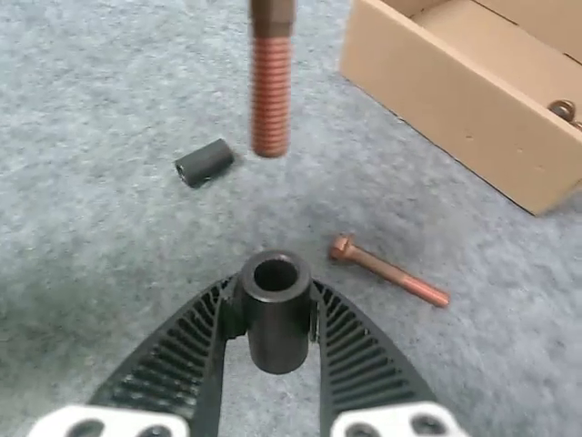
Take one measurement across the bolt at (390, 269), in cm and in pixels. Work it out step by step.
True span ≈ 7.4 cm
Edge pixels: (332, 243), (448, 296)
Apparent span = sqrt((448 - 332)^2 + (296 - 243)^2) = 128 px
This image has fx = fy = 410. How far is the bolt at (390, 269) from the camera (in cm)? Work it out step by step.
Distance from the camera = focal length * true span / apparent span = 410 * 7.4 / 128 = 23.7 cm
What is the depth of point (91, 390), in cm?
20.4
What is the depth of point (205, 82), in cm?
31.5
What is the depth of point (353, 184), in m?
0.28
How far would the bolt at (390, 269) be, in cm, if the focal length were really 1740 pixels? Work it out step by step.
Distance from the camera = focal length * true span / apparent span = 1740 * 7.4 / 128 = 100.6 cm
